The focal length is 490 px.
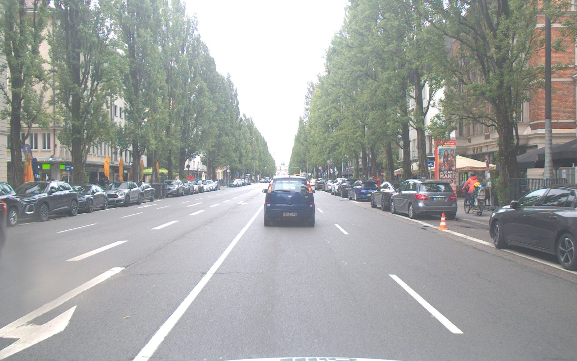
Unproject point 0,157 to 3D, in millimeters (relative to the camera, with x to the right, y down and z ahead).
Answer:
(-24254, -1613, 40247)

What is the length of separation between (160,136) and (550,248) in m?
49.9

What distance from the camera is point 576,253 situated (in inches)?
328

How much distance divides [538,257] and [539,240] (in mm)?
412

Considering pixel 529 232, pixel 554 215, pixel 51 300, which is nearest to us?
pixel 51 300

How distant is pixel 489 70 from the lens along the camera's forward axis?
2380 cm

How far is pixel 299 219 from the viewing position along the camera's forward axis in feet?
50.0

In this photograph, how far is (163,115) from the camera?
60908 mm

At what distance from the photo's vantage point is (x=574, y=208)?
28.1 feet

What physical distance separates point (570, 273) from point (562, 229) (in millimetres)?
812

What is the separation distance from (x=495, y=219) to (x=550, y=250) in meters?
2.36

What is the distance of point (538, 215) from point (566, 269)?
1.32m

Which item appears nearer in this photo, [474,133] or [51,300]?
[51,300]

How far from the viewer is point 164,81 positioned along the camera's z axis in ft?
200

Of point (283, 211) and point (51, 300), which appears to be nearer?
point (51, 300)

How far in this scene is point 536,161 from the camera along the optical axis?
21.0m

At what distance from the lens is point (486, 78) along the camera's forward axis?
23285mm

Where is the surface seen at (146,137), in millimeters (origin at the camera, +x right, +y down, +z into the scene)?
(-15579, -4076, 51622)

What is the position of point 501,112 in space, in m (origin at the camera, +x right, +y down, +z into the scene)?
(9.54, -2.83, 22.25)

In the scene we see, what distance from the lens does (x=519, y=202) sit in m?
10.3

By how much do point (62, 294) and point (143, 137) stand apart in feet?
154

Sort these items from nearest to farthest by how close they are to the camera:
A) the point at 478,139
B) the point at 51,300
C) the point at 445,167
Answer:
the point at 51,300 < the point at 445,167 < the point at 478,139

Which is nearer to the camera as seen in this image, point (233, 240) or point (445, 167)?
point (233, 240)
